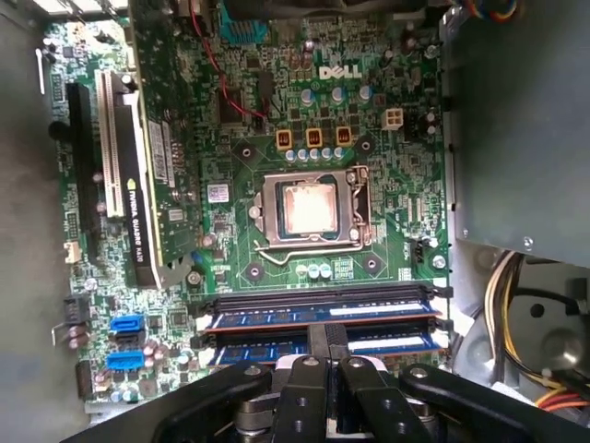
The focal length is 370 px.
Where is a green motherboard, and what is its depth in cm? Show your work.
Pixel: (242, 182)
Opposite edges: (63, 206), (444, 177)
Size in the image = √((444 − 63)² + (206 − 177)²) = 382 px
Physical size ≈ 24.3 cm
Depth = focal length × physical size ÷ size in the image = 370 × 24.3 ÷ 382 = 23.5 cm
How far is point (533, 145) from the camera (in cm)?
15.9
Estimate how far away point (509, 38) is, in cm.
17.0
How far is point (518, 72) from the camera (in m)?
0.166
